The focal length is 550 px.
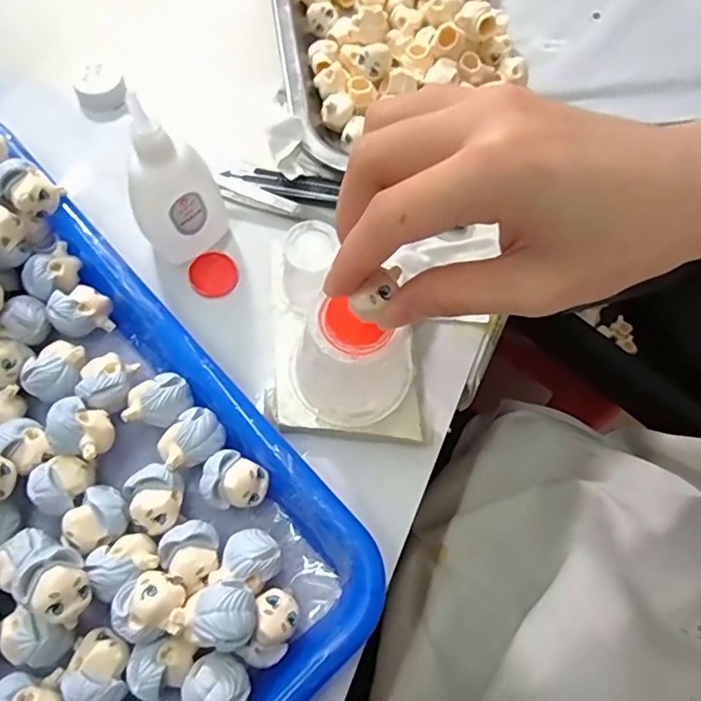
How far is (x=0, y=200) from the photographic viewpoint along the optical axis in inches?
10.24

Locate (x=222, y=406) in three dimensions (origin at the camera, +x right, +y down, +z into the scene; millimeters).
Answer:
(-57, 25, 247)

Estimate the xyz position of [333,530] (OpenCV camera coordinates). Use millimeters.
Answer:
(-7, 75, 230)

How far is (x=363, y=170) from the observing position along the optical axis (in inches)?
6.96

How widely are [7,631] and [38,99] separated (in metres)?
0.297

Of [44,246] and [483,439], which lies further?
[483,439]

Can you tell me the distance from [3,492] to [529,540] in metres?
0.297

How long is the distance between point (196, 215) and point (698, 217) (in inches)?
8.56

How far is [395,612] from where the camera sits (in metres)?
0.359

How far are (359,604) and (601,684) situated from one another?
134mm

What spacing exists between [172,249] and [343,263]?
143 mm

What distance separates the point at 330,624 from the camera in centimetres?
22.6

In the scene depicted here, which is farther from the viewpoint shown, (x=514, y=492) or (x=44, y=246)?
(x=514, y=492)

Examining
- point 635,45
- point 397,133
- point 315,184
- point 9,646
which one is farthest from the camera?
point 635,45

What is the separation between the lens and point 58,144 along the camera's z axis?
32.9cm

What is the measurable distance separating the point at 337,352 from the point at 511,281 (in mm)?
73

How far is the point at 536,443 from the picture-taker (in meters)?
0.403

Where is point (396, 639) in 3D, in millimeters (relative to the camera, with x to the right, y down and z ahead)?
(30, 183, 350)

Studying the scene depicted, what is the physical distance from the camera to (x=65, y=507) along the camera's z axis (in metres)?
0.232

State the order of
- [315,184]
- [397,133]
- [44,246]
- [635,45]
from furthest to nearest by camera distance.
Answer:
[635,45]
[315,184]
[44,246]
[397,133]

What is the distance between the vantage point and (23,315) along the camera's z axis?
25.7 centimetres

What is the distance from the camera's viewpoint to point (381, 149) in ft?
0.562
